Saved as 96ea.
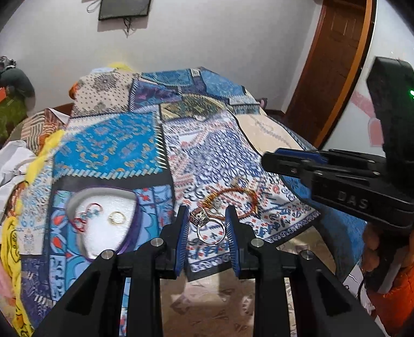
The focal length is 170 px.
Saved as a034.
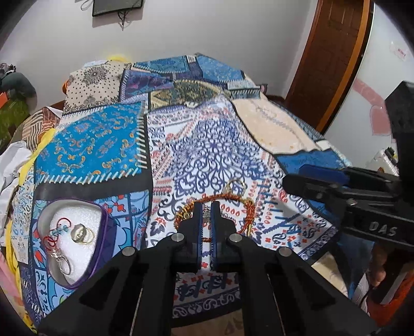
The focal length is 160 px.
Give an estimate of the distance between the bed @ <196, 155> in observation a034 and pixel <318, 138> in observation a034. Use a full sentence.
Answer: A string stretched from the bed @ <196, 155> in observation a034 to pixel <318, 138> in observation a034 would measure 309 mm.
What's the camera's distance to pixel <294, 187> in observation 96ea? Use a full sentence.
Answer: The estimated depth of pixel <294, 187> in observation 96ea from the camera is 229 mm.
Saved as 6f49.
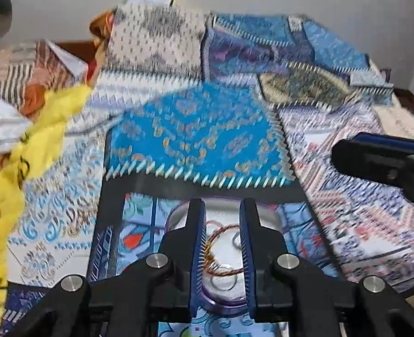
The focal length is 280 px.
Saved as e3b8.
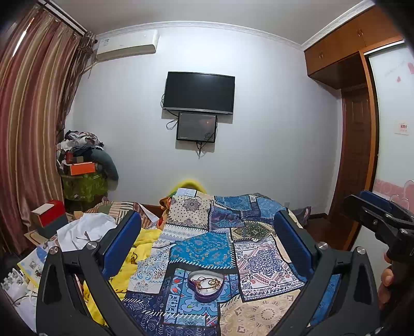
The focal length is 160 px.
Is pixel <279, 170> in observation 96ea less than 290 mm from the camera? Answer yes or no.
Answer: yes
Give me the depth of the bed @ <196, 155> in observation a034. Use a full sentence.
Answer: The camera is separated from the bed @ <196, 155> in observation a034 by 174 mm.
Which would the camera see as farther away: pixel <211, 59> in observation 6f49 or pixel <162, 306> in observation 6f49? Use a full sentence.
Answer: Looking at pixel <211, 59> in observation 6f49 and pixel <162, 306> in observation 6f49, the one further back is pixel <211, 59> in observation 6f49.
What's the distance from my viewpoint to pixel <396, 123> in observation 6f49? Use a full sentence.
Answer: The estimated depth of pixel <396, 123> in observation 6f49 from the camera is 420 mm.
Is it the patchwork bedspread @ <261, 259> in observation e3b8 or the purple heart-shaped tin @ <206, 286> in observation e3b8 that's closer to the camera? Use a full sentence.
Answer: Between the patchwork bedspread @ <261, 259> in observation e3b8 and the purple heart-shaped tin @ <206, 286> in observation e3b8, the lens is nearest to the purple heart-shaped tin.
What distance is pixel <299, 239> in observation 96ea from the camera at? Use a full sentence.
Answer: The z-distance from the camera to pixel <299, 239> in observation 96ea is 144 mm.
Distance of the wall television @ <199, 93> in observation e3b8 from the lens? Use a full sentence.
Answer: The photo places the wall television @ <199, 93> in observation e3b8 at a depth of 1532 mm.
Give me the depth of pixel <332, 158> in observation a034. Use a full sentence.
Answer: Pixel <332, 158> in observation a034 lies at roughly 246 mm from the camera.
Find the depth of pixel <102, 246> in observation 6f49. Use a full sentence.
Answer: Pixel <102, 246> in observation 6f49 appears at a camera distance of 236 mm.
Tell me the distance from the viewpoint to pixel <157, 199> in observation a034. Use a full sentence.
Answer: The distance between the lens and pixel <157, 199> in observation a034 is 154 mm.
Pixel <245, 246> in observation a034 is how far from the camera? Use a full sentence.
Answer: In camera coordinates, pixel <245, 246> in observation a034 has a depth of 72 mm.
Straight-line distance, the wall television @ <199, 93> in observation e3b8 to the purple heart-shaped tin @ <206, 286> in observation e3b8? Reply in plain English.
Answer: Straight-line distance, the wall television @ <199, 93> in observation e3b8 to the purple heart-shaped tin @ <206, 286> in observation e3b8: 1613 mm.
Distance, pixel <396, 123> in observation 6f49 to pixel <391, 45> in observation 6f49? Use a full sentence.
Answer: A string stretched from pixel <396, 123> in observation 6f49 to pixel <391, 45> in observation 6f49 would measure 1726 mm.
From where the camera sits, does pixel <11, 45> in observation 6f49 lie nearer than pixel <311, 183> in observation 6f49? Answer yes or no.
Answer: no
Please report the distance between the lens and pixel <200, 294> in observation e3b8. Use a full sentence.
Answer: The camera is separated from pixel <200, 294> in observation e3b8 by 295 mm.
